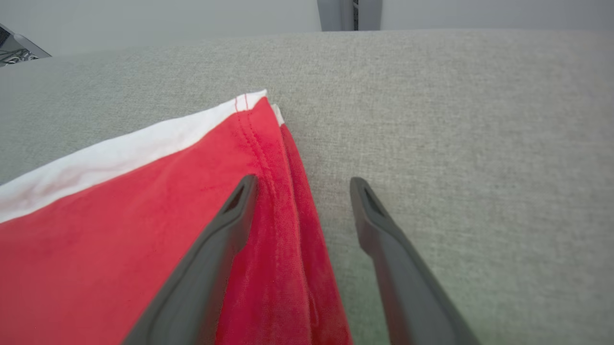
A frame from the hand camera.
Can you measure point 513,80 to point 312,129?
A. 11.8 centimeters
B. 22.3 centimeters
A

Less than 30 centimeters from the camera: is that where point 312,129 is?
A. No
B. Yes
B

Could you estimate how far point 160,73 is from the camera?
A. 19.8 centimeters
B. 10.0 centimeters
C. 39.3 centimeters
A

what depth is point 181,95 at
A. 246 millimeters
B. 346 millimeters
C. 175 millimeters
C

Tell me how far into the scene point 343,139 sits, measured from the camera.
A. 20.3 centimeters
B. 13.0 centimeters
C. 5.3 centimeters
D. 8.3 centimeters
B

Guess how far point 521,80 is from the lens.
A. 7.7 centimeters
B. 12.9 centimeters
B

